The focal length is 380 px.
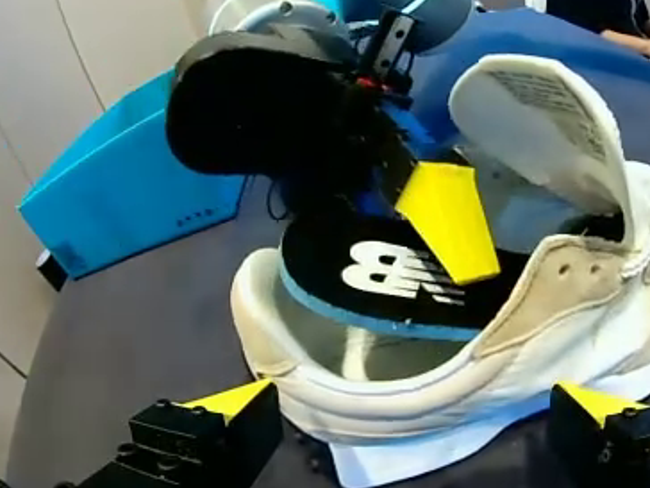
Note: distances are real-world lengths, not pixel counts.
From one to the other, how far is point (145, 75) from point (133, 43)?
25.2cm

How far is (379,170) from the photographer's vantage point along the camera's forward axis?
0.14 meters

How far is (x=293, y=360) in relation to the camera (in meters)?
0.12

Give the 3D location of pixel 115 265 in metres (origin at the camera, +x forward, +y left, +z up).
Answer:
(0.446, 0.282, -0.027)

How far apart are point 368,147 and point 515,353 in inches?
3.85

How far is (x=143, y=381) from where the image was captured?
0.28 meters

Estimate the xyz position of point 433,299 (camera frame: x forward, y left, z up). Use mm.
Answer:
(118, -35, -18)

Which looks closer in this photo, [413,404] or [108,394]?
[413,404]

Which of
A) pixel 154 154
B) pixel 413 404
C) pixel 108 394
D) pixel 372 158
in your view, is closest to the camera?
pixel 413 404

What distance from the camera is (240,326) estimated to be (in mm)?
131

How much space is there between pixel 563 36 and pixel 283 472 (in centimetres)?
78.6

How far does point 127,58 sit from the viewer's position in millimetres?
2040

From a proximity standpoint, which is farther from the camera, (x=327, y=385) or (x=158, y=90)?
(x=158, y=90)

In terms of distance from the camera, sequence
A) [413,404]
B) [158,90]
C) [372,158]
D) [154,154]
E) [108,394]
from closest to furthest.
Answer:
1. [413,404]
2. [372,158]
3. [108,394]
4. [154,154]
5. [158,90]

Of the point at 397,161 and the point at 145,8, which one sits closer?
the point at 397,161

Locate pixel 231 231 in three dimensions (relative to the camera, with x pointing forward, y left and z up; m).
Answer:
(0.389, 0.099, 0.013)

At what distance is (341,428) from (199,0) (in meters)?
2.76

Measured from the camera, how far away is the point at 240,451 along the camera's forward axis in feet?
0.28

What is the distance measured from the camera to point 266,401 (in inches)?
4.19

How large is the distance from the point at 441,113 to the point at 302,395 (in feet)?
1.28

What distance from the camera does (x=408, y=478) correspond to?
16.4 centimetres

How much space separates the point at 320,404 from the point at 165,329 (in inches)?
9.50

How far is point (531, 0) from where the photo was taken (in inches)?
40.28
